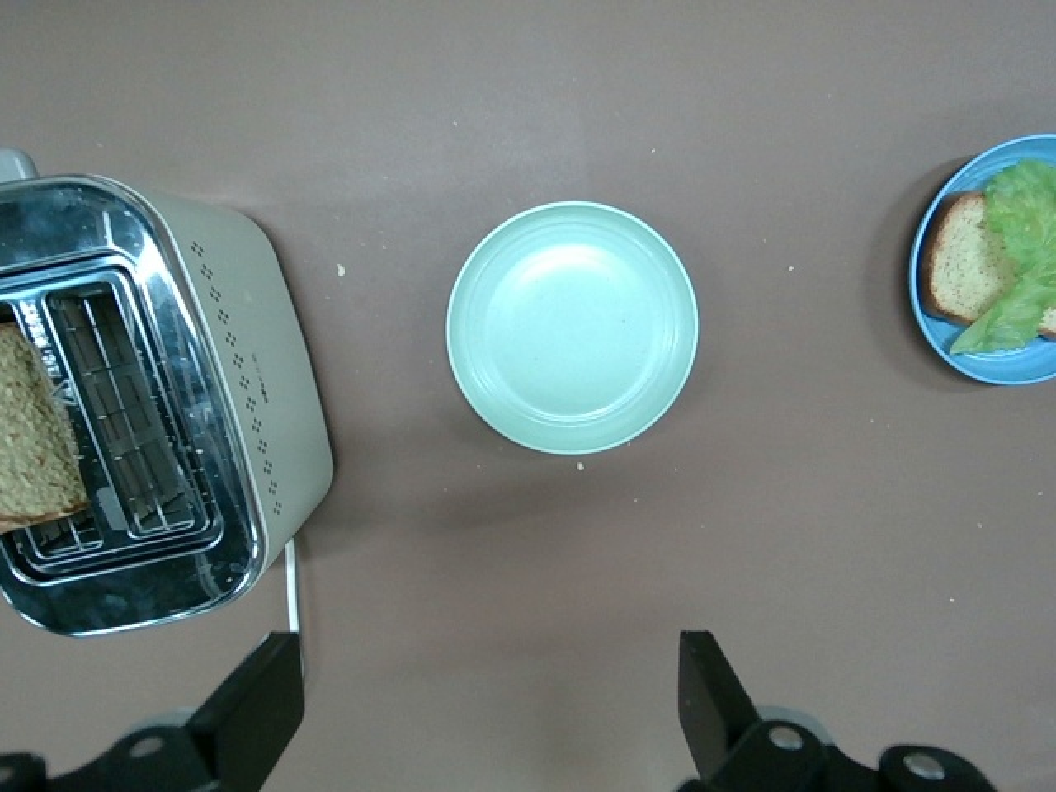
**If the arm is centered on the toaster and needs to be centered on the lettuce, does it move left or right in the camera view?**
right

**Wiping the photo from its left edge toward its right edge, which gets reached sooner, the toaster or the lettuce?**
the toaster

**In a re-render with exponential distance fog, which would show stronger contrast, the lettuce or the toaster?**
the toaster

